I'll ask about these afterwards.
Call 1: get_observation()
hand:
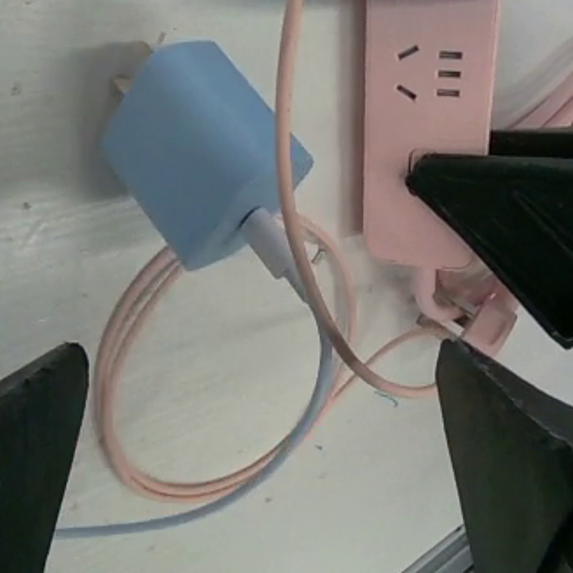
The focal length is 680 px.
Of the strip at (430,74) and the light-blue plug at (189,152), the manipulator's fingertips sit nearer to the light-blue plug.
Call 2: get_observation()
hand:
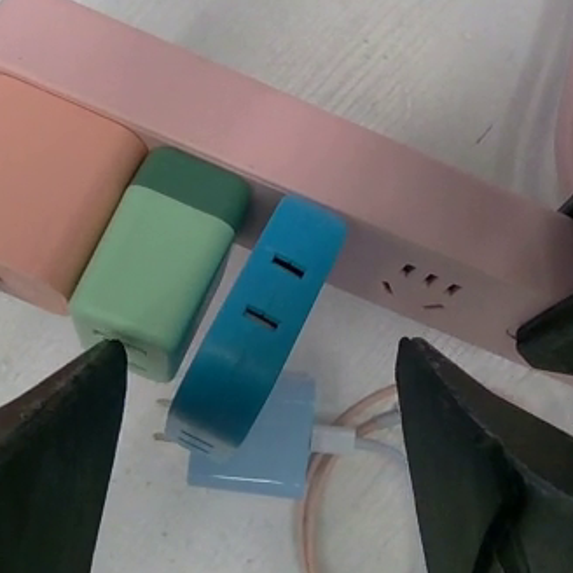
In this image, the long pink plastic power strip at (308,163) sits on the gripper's right.
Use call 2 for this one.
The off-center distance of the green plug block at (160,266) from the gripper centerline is 2.2 cm to the left.
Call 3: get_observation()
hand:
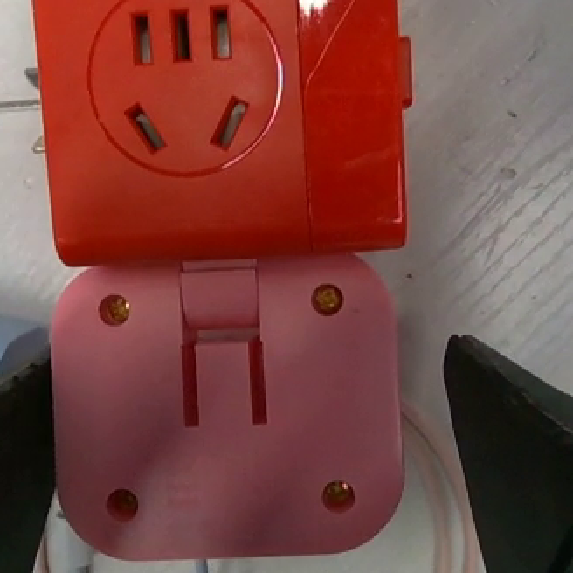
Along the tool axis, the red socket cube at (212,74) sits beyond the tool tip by 1.0 cm.
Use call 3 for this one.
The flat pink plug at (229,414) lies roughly 2.6 cm from the fingertips.
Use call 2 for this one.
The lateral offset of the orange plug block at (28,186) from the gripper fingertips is 5.1 cm to the left.
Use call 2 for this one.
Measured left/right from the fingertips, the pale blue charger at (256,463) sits 0.7 cm to the left.
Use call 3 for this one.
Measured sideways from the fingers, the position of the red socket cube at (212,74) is 0.6 cm to the left.
